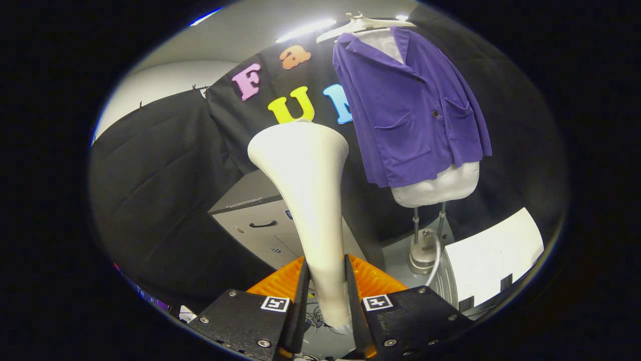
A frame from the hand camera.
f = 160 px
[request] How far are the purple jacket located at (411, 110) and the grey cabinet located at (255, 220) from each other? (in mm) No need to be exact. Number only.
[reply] 593
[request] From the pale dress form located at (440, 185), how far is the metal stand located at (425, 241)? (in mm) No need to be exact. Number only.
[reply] 747
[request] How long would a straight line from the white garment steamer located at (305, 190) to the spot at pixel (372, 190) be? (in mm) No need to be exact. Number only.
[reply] 997
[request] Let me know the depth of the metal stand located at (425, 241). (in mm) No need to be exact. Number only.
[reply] 921
